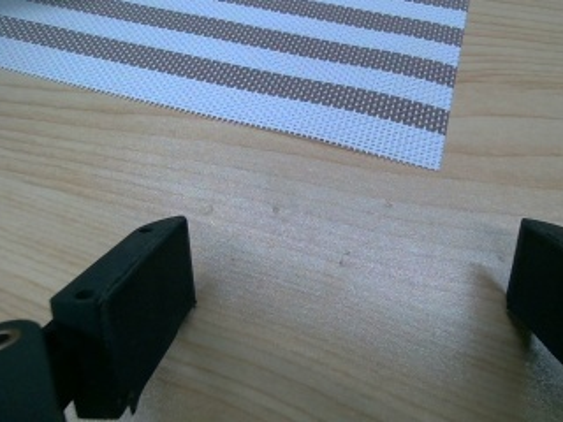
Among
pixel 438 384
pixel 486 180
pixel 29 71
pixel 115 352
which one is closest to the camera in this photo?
pixel 115 352

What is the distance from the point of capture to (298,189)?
117 mm

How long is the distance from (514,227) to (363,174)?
0.153 ft

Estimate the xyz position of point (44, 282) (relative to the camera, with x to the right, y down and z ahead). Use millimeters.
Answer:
(-64, 19, 110)

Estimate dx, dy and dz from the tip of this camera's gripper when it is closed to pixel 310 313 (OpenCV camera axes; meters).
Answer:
(-0.011, 0.020, -0.012)

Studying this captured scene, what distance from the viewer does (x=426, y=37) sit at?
14.5cm

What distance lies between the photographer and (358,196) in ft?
0.375

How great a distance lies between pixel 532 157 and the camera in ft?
0.380

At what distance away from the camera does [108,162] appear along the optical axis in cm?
12.8

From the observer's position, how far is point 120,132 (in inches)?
5.25

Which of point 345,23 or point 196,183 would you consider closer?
point 196,183

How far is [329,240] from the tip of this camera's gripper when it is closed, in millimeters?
6

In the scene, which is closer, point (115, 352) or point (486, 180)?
point (115, 352)

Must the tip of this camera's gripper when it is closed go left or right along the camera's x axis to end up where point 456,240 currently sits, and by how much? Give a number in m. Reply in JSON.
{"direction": "right", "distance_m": 0.031}

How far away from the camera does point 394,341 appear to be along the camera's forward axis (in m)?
0.093

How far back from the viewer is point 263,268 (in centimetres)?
10.6

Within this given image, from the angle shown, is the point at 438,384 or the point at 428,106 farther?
the point at 428,106

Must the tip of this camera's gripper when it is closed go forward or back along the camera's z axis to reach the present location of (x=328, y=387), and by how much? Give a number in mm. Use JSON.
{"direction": "back", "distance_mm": 21}

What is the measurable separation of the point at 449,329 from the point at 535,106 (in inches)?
3.44

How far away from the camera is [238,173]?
122mm

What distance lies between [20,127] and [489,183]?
0.513 feet

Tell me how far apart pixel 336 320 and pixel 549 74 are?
0.121 meters

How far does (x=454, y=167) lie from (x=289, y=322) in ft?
0.229

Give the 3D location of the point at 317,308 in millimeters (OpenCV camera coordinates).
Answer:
(10, 25, 99)

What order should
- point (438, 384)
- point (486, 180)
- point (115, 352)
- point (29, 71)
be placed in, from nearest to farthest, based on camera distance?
point (115, 352)
point (438, 384)
point (486, 180)
point (29, 71)

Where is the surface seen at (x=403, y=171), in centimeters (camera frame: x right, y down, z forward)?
(3.8, -1.2, 11.7)

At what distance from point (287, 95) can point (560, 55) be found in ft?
0.348
